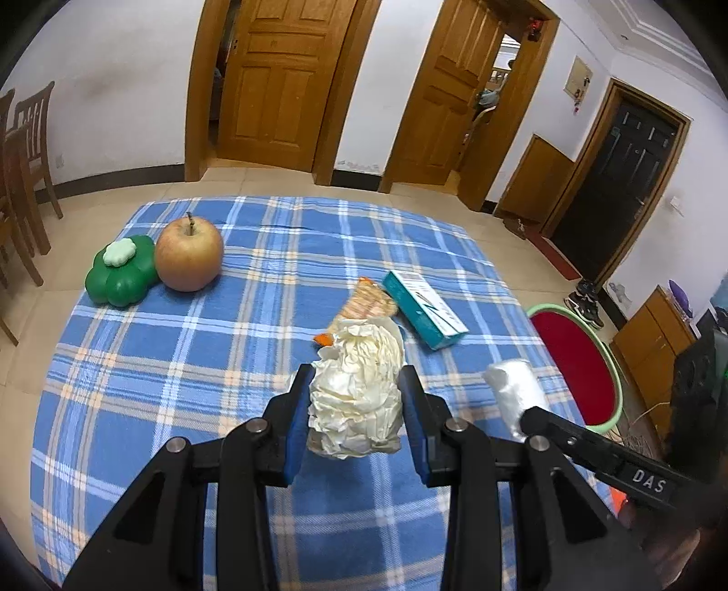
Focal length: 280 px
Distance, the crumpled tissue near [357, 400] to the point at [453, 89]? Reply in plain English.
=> 242.0 cm
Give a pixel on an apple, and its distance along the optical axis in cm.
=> [189, 255], 19.9 cm
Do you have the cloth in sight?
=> yes
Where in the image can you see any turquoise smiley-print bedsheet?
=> I can't see the turquoise smiley-print bedsheet here.
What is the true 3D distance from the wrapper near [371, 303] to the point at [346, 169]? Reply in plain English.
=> 171.8 cm
